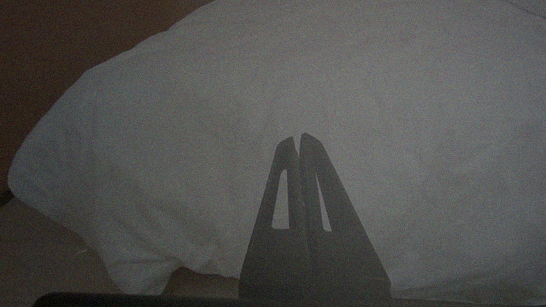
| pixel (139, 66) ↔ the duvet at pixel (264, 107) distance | 0.286 m |
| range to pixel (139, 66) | 0.555 m |
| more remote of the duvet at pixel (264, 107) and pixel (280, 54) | pixel (280, 54) |
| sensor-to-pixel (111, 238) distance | 0.532 m |
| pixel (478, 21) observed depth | 0.764 m |
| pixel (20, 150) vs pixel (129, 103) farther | pixel (20, 150) |
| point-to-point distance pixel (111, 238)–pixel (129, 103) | 0.263 m |
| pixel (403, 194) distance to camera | 0.448 m |
